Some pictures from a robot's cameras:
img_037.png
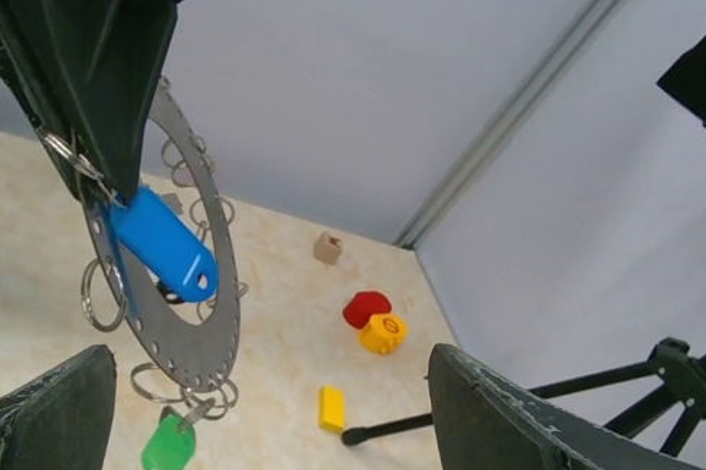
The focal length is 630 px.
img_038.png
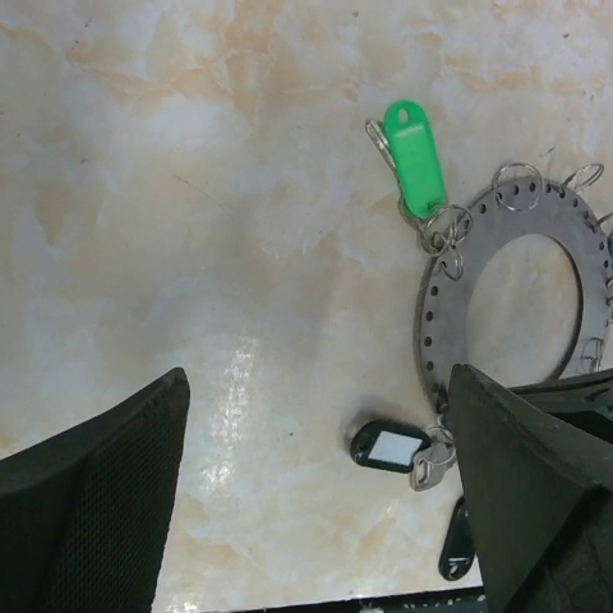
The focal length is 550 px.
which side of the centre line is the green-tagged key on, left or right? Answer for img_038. right
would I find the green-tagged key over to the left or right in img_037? left
